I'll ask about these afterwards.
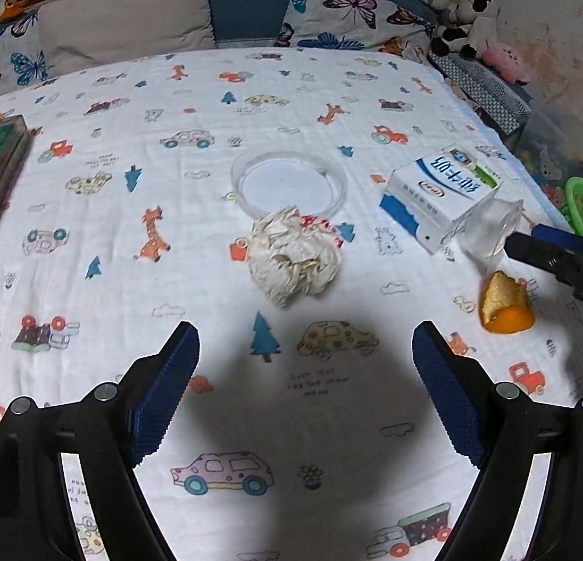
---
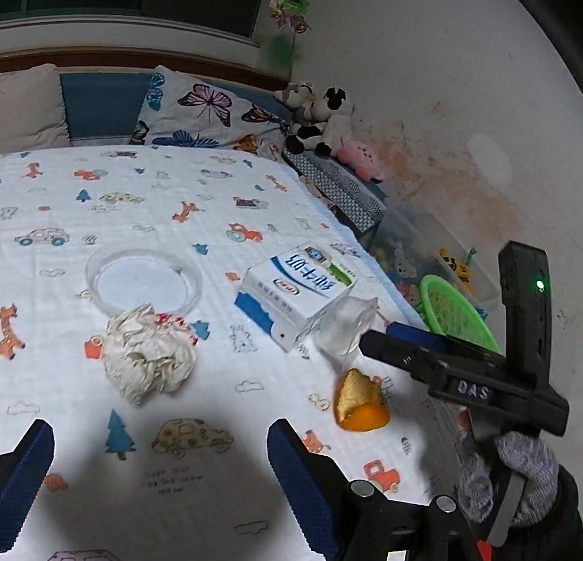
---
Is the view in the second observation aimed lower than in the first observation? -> no
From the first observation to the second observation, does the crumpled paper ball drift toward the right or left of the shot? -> left
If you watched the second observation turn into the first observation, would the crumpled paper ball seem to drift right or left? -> right
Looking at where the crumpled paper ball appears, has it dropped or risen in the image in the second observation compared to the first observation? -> dropped
